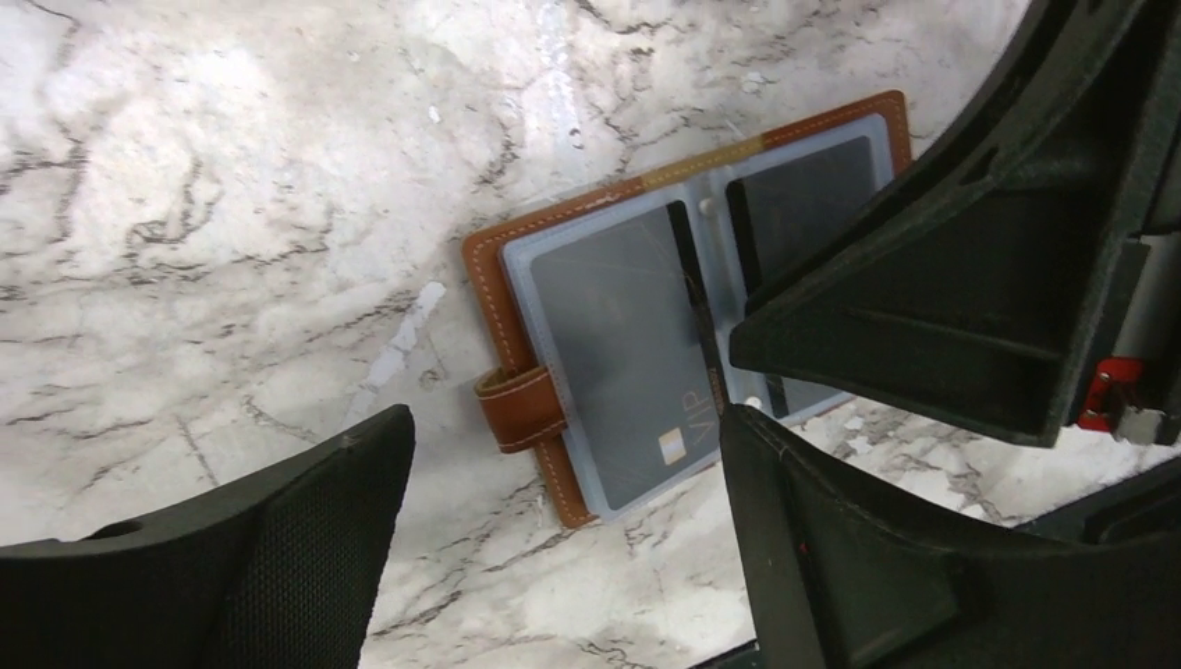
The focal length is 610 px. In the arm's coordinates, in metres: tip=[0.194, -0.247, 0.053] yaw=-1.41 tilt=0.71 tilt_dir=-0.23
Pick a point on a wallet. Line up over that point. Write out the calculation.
Wallet: pixel (514, 389)
Where the gripper would land: (536, 382)
Gap right in the picture ≈ -0.006 m
Gap up in the picture ≈ -0.002 m
Picture right, in the arm's axes = (cos(yaw), sin(yaw)) = (cos(-1.41), sin(-1.41)) = (0.160, -0.987)
Picture up, in the arm's axes = (-sin(yaw), cos(yaw)) = (0.987, 0.160)
Move = gap right * picture right + gap up * picture up = -0.006 * (0.160, -0.987) + (-0.002) * (0.987, 0.160) = (-0.003, 0.006) m
New position = tip + move = (0.194, -0.247) + (-0.003, 0.006) = (0.191, -0.241) m
Distance to move = sqrt((-0.003)^2 + 0.006^2) = 0.007 m
Lined up to begin with (within 0.02 m)? 0.007 < 0.02, so yes
